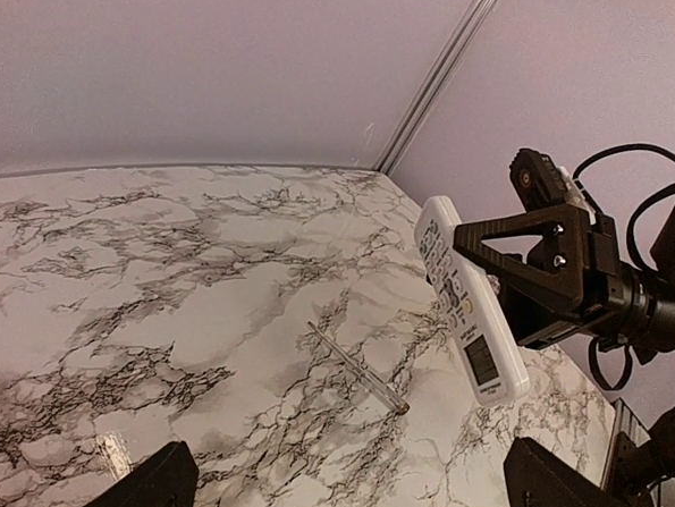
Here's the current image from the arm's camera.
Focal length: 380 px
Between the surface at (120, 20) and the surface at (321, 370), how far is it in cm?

Around 44.9 cm, point to point.

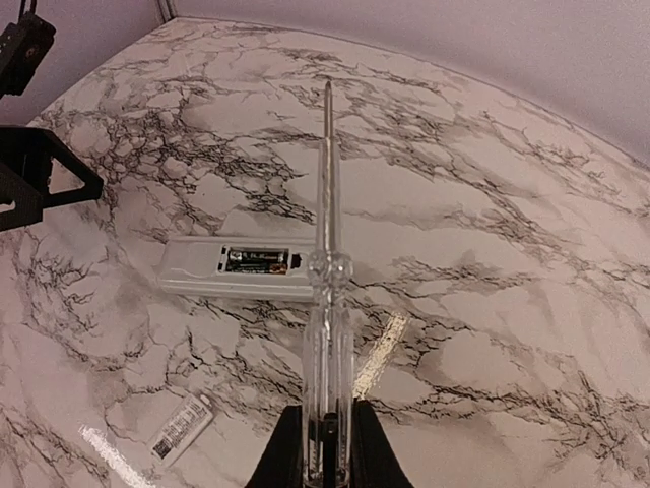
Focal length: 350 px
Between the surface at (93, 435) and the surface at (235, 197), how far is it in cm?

Around 23.8 cm, point to point.

